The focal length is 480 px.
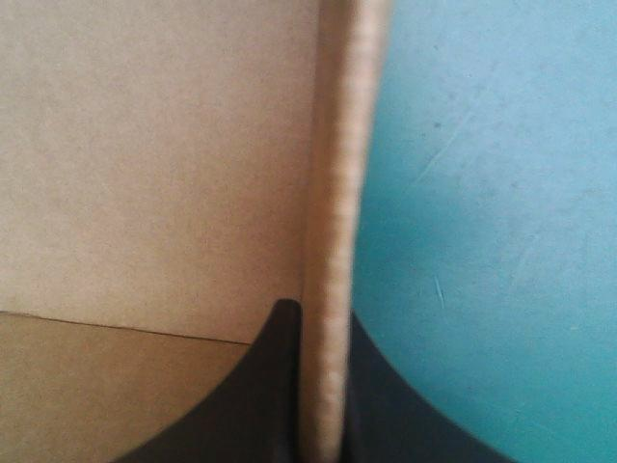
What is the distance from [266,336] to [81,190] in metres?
0.104

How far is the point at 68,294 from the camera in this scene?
0.180 m

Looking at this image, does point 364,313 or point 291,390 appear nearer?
point 291,390

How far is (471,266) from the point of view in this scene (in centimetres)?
15.9

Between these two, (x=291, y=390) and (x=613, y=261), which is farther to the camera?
(x=613, y=261)

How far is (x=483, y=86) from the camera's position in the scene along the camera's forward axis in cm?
14.5

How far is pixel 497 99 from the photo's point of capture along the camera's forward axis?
14.6cm

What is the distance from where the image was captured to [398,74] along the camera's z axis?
147 mm

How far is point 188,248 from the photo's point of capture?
0.563ft

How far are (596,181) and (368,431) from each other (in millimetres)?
122

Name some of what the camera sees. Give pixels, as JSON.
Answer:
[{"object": "side wall", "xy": [337, 193]}, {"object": "cover", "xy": [335, 212]}]

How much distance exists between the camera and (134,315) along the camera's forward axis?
7.07 inches

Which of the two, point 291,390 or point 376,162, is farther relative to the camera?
point 376,162

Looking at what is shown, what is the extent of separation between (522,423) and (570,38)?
0.129 m

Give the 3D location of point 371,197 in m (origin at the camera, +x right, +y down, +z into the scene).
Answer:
(0.021, -0.004, 0.156)

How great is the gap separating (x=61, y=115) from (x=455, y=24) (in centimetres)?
12.9

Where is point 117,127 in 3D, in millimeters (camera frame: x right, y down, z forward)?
(-63, -27, 160)

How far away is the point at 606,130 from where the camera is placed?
145 millimetres
